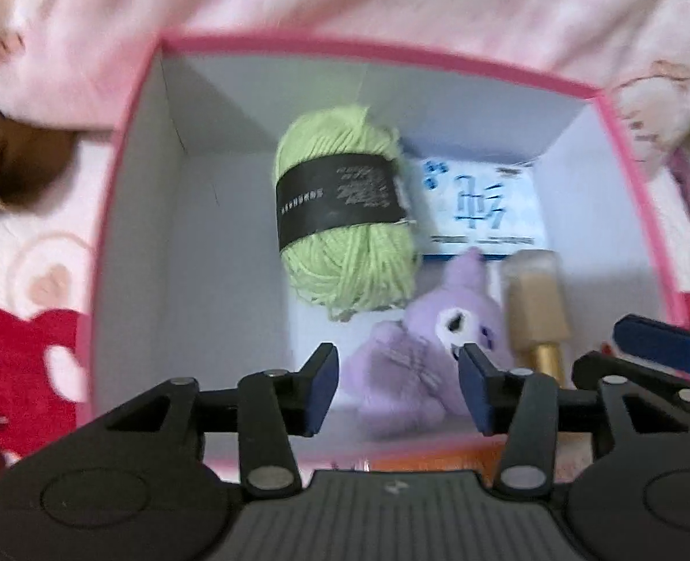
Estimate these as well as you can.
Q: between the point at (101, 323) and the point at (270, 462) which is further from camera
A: the point at (101, 323)
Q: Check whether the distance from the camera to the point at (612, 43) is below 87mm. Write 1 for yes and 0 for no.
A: 0
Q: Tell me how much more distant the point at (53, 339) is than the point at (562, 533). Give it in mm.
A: about 185mm
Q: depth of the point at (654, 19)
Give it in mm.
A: about 199mm
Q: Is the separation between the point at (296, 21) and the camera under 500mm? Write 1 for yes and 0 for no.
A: 1
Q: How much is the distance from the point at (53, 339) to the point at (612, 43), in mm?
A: about 417mm
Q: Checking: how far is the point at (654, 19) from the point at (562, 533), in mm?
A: about 320mm
